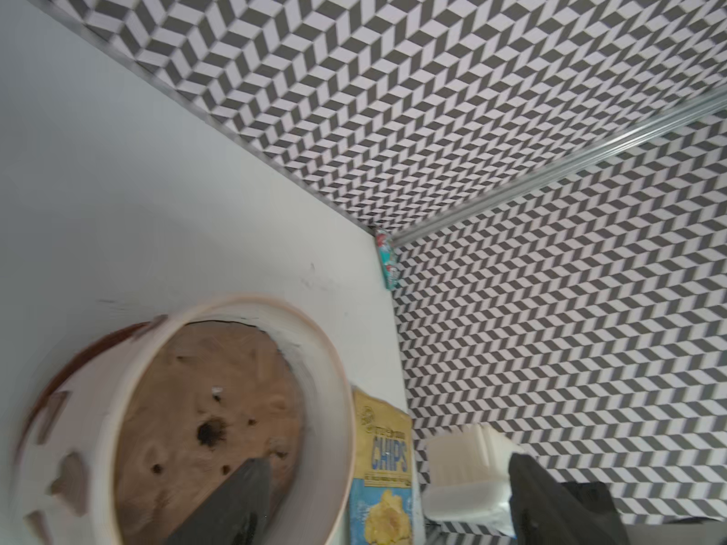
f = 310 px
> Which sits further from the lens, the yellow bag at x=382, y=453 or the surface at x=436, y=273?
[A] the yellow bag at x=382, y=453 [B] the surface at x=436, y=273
B
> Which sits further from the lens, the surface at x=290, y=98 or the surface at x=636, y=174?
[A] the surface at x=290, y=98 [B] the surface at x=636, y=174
B
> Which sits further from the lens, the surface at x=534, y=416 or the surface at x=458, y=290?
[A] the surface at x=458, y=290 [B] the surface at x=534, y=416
A
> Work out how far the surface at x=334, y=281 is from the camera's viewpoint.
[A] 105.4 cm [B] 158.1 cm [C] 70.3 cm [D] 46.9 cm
C
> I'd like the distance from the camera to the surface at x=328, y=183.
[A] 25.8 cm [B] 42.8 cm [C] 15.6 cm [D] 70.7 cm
D
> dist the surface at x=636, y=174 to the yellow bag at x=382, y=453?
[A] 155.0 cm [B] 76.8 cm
B
